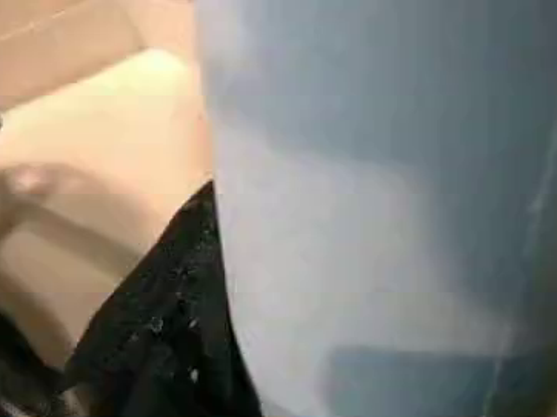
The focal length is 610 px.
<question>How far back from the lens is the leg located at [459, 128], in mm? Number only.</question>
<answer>45</answer>
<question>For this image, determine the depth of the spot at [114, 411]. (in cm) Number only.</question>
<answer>6.1</answer>
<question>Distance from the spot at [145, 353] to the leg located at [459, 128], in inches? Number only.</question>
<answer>1.6</answer>
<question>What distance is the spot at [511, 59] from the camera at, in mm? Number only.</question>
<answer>41</answer>
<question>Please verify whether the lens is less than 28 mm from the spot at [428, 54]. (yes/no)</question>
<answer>No</answer>
